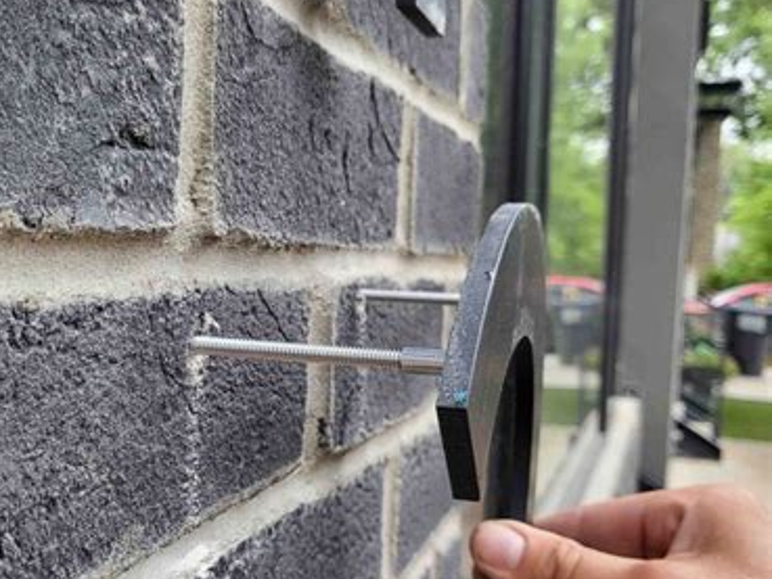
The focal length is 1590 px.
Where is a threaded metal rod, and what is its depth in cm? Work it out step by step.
Position in the image: (321, 354)
Edges: (189, 345), (440, 362)
Apparent size = sqrt((440 - 189)^2 + (362 - 345)^2) = 252 px
Physical size ≈ 8.0 cm
Distance = focal length * physical size / apparent size = 1590 * 8.0 / 252 = 50.5 cm
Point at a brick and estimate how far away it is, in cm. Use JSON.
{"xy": [80, 446], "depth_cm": 45.4}
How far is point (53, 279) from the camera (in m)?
0.44
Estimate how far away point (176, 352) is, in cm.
49.6
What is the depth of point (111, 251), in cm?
46.4
